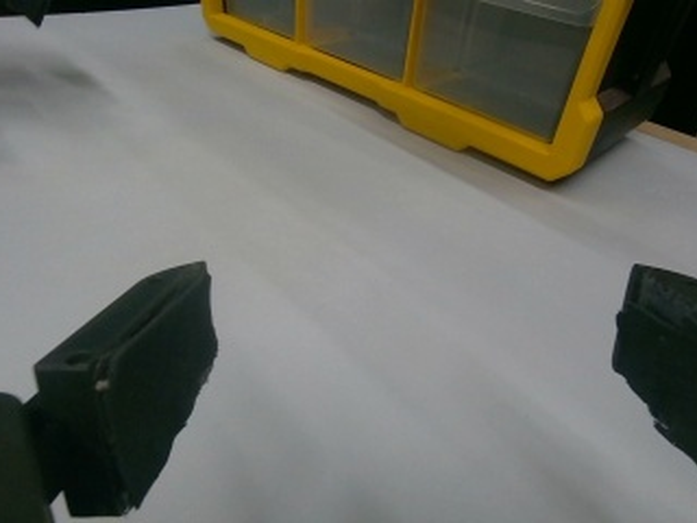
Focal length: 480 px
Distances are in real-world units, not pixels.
- direct distance the point at (678, 236)–the point at (9, 94): 0.447 meters
- Euclidean the point at (96, 53)–the point at (103, 114): 0.142 meters
- the point at (678, 236) z-depth: 0.257 meters
- nearest pick (the point at (576, 186), the point at (96, 53)): the point at (576, 186)
- which nearer the point at (103, 114) or the point at (238, 397): the point at (238, 397)
- depth at the point at (484, 358): 0.183 meters
- distance the point at (576, 186) to the point at (484, 358): 0.169 meters
- the point at (9, 94) camera distance: 0.343 meters
